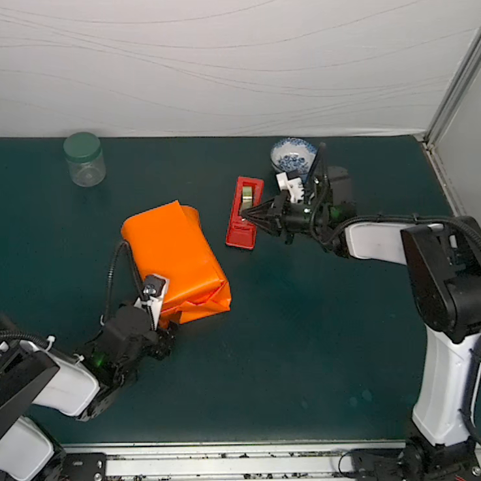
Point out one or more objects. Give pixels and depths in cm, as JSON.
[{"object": "green lid glass jar", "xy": [83, 151], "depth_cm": 107.7}]
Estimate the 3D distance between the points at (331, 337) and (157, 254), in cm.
36.5
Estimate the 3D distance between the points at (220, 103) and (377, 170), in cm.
42.5
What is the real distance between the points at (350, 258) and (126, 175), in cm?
57.6
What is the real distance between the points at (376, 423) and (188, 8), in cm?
85.2
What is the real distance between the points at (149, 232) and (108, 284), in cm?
30.4
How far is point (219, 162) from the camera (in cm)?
114.4
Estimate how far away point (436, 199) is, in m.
1.141
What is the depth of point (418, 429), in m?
0.670
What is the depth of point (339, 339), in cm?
89.6
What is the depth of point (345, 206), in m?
0.836
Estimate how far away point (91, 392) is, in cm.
64.1
